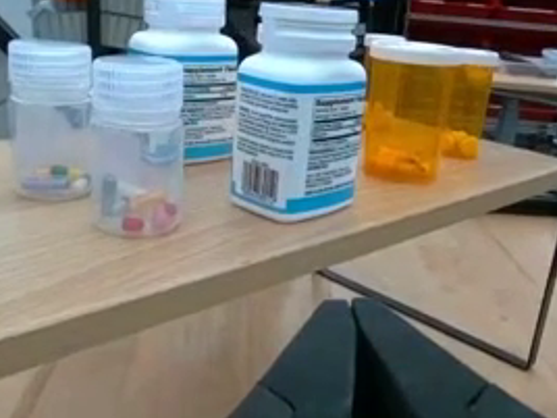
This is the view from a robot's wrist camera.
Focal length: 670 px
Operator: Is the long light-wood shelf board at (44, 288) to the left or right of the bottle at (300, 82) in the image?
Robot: left
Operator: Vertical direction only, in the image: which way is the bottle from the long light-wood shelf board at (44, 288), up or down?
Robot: up
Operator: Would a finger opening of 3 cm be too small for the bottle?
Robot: yep
